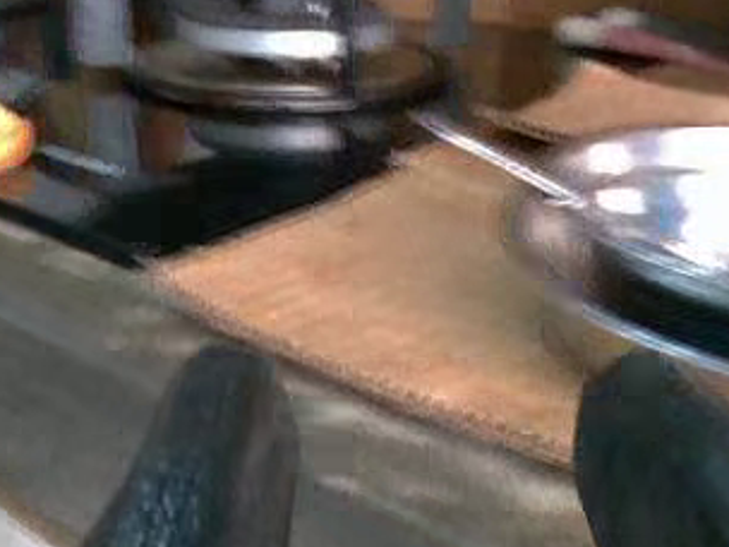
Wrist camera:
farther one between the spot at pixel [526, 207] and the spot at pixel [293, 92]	the spot at pixel [293, 92]
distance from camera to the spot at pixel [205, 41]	51.6 centimetres
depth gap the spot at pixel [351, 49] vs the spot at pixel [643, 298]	27.8 centimetres
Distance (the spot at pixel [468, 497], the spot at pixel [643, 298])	5.7 centimetres
